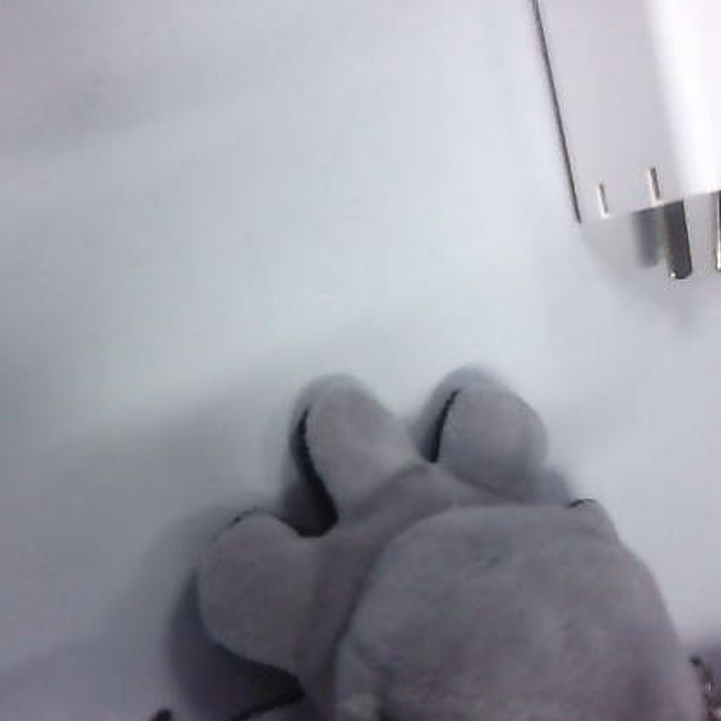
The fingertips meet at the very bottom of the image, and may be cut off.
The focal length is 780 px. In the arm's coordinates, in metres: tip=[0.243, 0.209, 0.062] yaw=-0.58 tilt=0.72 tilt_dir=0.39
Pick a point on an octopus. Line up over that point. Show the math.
Octopus: pixel (492, 656)
Where the gripper would land: (175, 639)
Offset right in the image: about 0.028 m
Offset up in the image: about 0.007 m (as if seen from straight overhead; perspective puts the point's pixel below the landing spot)
Image right, in the arm's axes = (cos(yaw), sin(yaw)) = (cos(-0.58), sin(-0.58)) = (0.836, -0.548)
Image up, in the arm's axes = (-sin(yaw), cos(yaw)) = (0.548, 0.836)
Move = offset right * image right + offset up * image up = 0.028 * (0.836, -0.548) + 0.007 * (0.548, 0.836) = (0.027, -0.009) m
Target = tip + move = (0.243, 0.209) + (0.027, -0.009) = (0.270, 0.200) m
Distance to move = sqrt(0.027^2 + (-0.009)^2) = 0.028 m
Lined up already (within 0.02 m)? 0.028 >= 0.02, so no
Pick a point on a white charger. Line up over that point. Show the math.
White charger: pixel (699, 97)
Where the gripper would land: (175, 639)
Offset right in the image: about 0.078 m
Offset up in the image: about 0.093 m
Image right, in the arm's axes = (cos(yaw), sin(yaw)) = (cos(-0.58), sin(-0.58)) = (0.836, -0.548)
Image up, in the arm's axes = (-sin(yaw), cos(yaw)) = (0.548, 0.836)
Move = offset right * image right + offset up * image up = 0.078 * (0.836, -0.548) + 0.093 * (0.548, 0.836) = (0.116, 0.035) m
Target = tip + move = (0.243, 0.209) + (0.116, 0.035) = (0.359, 0.244) m
Distance to move = sqrt(0.116^2 + 0.035^2) = 0.121 m
Lined up already (within 0.02 m)? 0.121 >= 0.02, so no
